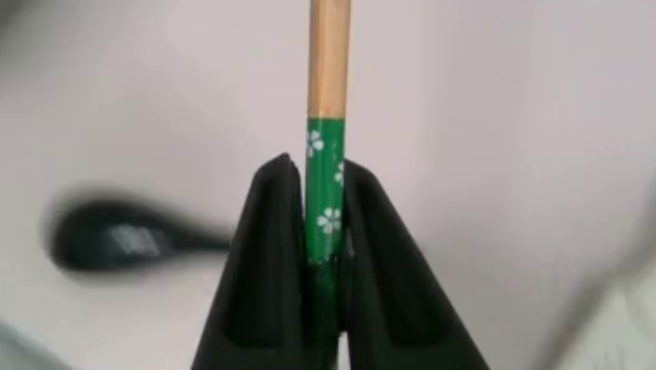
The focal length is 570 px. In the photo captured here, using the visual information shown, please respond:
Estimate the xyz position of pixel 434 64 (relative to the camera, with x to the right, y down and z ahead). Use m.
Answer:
(0.047, -0.055, 0.265)

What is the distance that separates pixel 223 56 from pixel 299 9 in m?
0.043

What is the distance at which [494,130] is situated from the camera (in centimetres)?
25.8

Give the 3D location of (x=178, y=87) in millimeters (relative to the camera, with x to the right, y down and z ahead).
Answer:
(-71, -45, 258)

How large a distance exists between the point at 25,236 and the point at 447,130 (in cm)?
19.5

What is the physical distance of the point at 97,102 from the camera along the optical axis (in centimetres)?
25.5

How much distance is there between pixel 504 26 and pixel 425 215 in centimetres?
9.8

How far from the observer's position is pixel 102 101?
10.07 inches

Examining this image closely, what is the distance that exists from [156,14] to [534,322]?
219 millimetres

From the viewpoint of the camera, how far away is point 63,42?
263mm

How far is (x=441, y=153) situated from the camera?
255 millimetres

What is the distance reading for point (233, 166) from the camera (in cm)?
25.0

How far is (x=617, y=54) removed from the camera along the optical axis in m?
0.269

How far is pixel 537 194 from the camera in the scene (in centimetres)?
25.2

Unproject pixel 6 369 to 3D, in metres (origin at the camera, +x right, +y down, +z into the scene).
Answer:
(-0.333, 0.191, 0.546)

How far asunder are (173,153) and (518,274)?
6.23 inches

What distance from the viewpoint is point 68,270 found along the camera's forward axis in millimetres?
233
